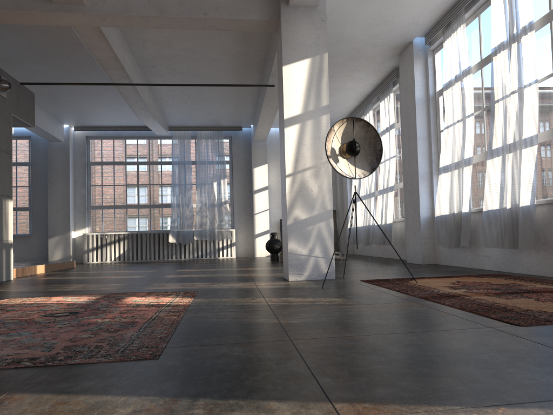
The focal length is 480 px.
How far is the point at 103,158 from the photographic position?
1420 cm

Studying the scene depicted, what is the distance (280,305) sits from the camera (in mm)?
3743

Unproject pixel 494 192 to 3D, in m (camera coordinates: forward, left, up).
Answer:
(6.21, -2.57, 0.34)

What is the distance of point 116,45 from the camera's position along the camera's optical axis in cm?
752

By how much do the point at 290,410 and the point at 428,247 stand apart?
23.9 ft

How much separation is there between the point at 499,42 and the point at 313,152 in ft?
9.32

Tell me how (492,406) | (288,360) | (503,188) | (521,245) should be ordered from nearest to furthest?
(492,406)
(288,360)
(521,245)
(503,188)

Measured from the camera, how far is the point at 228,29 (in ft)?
21.1

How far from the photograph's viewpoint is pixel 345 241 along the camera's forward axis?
14608mm

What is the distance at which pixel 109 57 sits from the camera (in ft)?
25.0

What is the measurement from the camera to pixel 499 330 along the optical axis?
2.52 meters

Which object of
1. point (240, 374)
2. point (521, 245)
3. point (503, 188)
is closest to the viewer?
point (240, 374)

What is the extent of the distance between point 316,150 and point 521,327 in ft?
12.7

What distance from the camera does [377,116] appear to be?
39.5 ft

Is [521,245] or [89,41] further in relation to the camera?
[89,41]

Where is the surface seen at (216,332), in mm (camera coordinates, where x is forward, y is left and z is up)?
(2718, 457, -651)

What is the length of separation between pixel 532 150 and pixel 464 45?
7.96 feet

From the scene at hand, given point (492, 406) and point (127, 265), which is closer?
point (492, 406)

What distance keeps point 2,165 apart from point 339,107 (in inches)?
318

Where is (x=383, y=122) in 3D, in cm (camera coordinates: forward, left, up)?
(1088, -197, 217)

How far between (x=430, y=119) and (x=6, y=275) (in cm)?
747

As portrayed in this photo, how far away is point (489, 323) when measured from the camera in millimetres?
2737

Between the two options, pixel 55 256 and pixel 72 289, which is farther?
pixel 55 256
